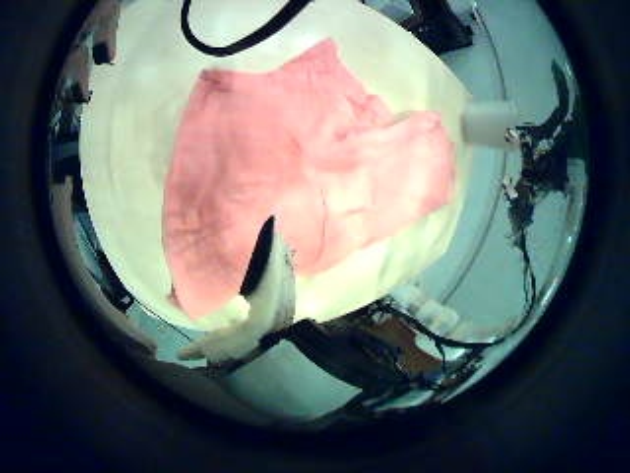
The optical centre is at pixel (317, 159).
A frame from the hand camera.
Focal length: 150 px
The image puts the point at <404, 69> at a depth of 24.0 cm.
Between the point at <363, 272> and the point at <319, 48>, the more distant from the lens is the point at <363, 272>.
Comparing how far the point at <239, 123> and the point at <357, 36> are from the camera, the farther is the point at <357, 36>.
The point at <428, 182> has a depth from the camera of 31.5 cm.
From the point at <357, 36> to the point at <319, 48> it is 8.6 cm.
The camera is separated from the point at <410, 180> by 28.2 cm.
